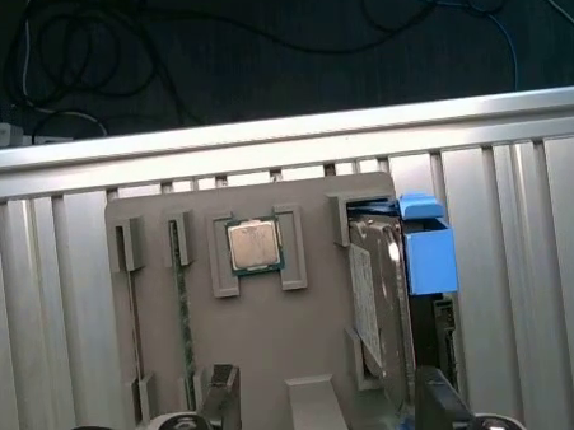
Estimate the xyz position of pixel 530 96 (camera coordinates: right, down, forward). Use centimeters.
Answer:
(18.3, -9.0, 37.2)

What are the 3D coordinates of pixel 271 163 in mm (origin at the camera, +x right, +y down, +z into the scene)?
(-11, -38, 369)

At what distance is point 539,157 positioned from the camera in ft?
1.23

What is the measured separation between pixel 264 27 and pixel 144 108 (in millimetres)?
346

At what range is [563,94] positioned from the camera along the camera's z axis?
1.223 ft

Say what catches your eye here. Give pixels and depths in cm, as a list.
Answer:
- disk (374, 294): 26.7 cm
- grey fixture tray (307, 313): 36.2 cm
- processor chip (253, 247): 34.9 cm

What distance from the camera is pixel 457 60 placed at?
1.21 metres

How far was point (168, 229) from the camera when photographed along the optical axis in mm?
344

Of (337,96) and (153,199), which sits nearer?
(153,199)

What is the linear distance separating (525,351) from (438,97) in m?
0.94

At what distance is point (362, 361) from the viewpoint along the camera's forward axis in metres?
0.33

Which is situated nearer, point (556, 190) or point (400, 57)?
point (556, 190)

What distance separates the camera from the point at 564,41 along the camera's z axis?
3.973ft

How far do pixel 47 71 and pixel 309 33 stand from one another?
2.085 ft

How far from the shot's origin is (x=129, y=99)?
1188 mm

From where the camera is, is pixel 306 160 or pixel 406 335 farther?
pixel 306 160

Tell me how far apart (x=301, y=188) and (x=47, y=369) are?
223mm

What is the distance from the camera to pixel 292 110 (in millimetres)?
1194
